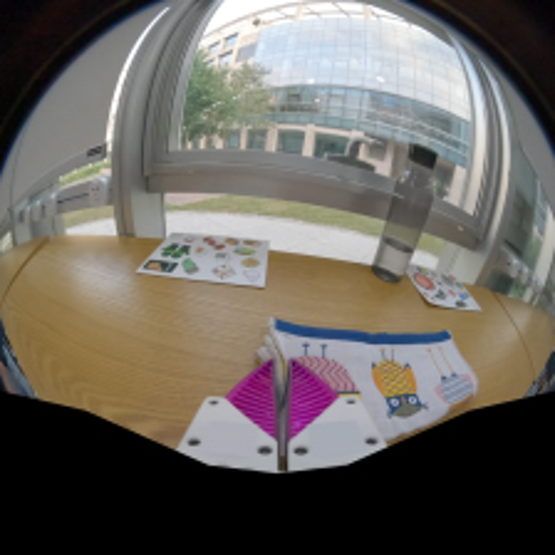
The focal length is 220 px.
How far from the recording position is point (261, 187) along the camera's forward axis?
40.2cm

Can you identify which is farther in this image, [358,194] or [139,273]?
[358,194]

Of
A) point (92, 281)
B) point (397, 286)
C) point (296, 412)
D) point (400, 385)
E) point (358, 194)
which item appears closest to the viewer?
point (296, 412)

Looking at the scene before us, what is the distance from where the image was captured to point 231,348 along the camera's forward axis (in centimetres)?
21.5

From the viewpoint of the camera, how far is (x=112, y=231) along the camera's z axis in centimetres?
42.4

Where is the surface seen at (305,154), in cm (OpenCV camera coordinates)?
(5.8, -25.3, 39.7)

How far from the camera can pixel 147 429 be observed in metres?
0.120

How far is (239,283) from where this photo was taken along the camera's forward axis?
305mm

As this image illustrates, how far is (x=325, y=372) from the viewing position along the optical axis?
0.618ft

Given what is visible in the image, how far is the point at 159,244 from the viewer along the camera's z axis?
14.92 inches

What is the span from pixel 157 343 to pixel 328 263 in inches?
12.06

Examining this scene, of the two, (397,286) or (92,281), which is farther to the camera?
(397,286)

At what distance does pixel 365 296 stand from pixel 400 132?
382 millimetres

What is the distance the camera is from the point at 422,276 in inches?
15.66

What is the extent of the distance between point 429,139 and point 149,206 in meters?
0.701

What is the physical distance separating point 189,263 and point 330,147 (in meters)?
0.359

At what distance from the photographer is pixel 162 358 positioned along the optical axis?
18.8 centimetres

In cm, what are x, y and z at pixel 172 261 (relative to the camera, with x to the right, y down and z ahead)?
(-17.8, -2.6, 33.4)

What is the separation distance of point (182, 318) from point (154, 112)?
431mm

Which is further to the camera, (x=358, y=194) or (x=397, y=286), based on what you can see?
(x=358, y=194)

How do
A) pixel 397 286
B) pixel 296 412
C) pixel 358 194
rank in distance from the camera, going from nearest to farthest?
pixel 296 412 → pixel 397 286 → pixel 358 194

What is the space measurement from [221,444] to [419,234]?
1.294ft

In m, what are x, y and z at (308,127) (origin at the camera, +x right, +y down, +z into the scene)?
(0.063, -0.309, 0.367)
